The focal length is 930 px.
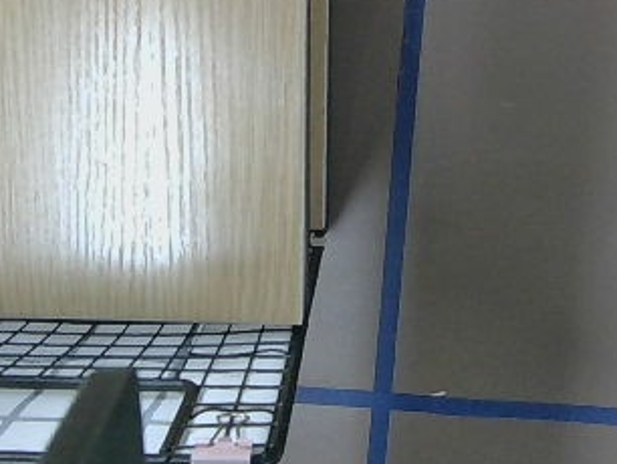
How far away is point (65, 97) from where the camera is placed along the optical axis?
1.320ft

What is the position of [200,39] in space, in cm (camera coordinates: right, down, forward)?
(-4.7, -8.3, 40.1)

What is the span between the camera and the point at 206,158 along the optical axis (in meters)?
0.413

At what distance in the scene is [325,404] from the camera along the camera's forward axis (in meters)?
0.506

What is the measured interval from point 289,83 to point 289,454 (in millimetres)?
213

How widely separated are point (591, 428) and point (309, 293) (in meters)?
0.175

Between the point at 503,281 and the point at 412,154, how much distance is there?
8.2cm

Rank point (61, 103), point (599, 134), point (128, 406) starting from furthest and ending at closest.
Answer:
point (599, 134) > point (61, 103) > point (128, 406)

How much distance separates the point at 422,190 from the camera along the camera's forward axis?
1.570ft

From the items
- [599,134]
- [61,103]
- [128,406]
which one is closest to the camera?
[128,406]

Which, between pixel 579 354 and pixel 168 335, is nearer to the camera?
pixel 168 335

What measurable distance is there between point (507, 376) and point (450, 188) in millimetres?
105

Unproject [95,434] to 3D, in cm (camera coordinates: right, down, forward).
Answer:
(-2.8, 2.6, 12.6)

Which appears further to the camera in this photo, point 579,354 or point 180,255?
point 579,354

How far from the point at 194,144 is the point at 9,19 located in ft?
0.309

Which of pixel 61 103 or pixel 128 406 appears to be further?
pixel 61 103

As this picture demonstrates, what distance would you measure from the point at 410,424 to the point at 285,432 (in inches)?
6.78

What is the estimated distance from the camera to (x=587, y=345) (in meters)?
0.490

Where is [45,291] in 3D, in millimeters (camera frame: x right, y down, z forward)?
(-117, 26, 425)

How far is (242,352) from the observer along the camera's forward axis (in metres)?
0.415

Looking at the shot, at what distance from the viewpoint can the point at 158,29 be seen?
0.398 meters

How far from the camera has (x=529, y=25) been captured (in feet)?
1.508

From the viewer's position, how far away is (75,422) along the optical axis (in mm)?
129
